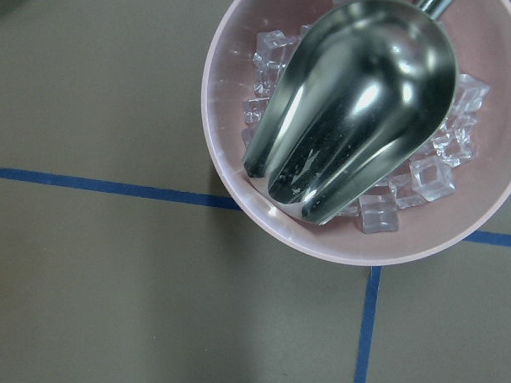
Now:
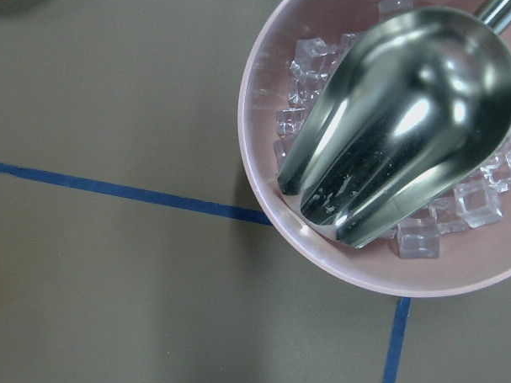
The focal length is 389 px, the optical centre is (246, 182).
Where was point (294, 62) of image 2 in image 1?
[256, 54]
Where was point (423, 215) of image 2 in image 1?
[383, 192]
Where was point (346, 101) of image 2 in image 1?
[303, 86]
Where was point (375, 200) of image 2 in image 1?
[336, 179]
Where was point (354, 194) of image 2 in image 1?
[317, 175]
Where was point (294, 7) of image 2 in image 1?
[250, 1]
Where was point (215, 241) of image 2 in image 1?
[193, 228]
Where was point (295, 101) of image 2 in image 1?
[260, 91]
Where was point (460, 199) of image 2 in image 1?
[417, 175]
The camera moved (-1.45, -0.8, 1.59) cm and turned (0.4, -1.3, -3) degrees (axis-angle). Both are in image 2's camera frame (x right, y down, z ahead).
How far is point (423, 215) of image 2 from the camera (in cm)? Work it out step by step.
Same point in image 1: (383, 192)
Lens distortion: small
Corrected for the turn = (383, 192) rotated by (-0.4, 1.3, 3) degrees = (392, 202)
Parallax in x = 392 - 423 = -31 px
Pixels from centre = 392 - 246 = 146 px
Depth = (focal length × move right - pixels from centre × move ahead) / parallax = (389 × (-1.45) - 146 × 1.59) / (-31) = (-564.05 - 232.14) / (-31) = -796.19 / (-31) = 25.7 cm
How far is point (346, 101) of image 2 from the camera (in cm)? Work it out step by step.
Same point in image 1: (303, 86)
Lens distortion: small
Corrected for the turn = (303, 86) rotated by (-0.4, 1.3, 3) degrees = (317, 92)
Parallax in x = 317 - 346 = -29 px
Pixels from centre = 317 - 246 = 71 px
Depth = (focal length × move right - pixels from centre × move ahead) / parallax = (389 × (-1.45) - 71 × 1.59) / (-29) = (-564.05 - 112.89) / (-29) = -676.94 / (-29) = 23.3 cm
